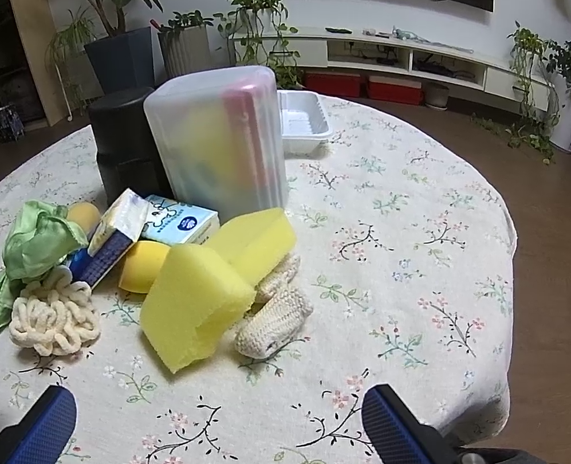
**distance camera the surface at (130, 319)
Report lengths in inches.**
Approx. 8.8 inches.

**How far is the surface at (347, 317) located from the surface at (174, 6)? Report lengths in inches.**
Approx. 87.3 inches.

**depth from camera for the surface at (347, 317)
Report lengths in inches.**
Approx. 9.0 inches.

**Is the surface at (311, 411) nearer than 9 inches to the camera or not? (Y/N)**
Y.

